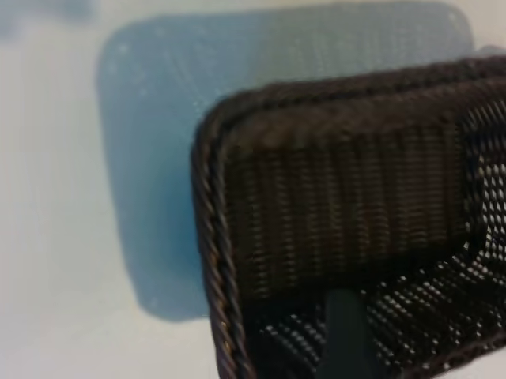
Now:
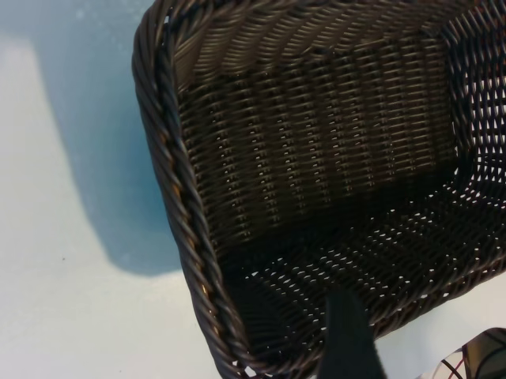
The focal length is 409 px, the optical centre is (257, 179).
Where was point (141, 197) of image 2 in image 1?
[177, 249]
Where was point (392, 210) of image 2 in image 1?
[403, 277]
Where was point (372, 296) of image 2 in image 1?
[379, 361]
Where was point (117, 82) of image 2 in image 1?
[168, 150]
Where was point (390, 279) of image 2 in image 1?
[397, 347]
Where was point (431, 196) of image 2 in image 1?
[440, 266]
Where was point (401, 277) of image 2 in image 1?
[406, 346]
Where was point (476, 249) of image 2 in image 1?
[478, 325]
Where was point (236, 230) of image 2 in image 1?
[257, 286]
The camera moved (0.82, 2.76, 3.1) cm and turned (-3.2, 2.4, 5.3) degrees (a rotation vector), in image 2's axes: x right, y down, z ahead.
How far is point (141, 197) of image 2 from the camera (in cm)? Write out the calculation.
In image 1: (177, 249)
Lens distortion: small
With the camera's turn undone = (177, 249) rotated by (3.2, -2.4, -5.3) degrees = (166, 234)
Shift in y = 234 - 197 = 37 px
Pixels from centre = 234 - 179 = 55 px
Depth = (focal length × move down - pixels from centre × move ahead) / shift = (409 × 2.76 - 55 × 3.1) / 37 = (1128.84 - 170.5) / 37 = 958.34 / 37 = 25.9 cm
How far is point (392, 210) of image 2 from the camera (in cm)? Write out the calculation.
In image 1: (403, 277)
Lens distortion: small
With the camera's turn undone = (403, 277) rotated by (3.2, -2.4, -5.3) degrees = (390, 239)
Shift in y = 239 - 210 = 29 px
Pixels from centre = 239 - 179 = 60 px
Depth = (focal length × move down - pixels from centre × move ahead) / shift = (409 × 2.76 - 60 × 3.1) / 29 = (1128.84 - 186) / 29 = 942.84 / 29 = 32.5 cm
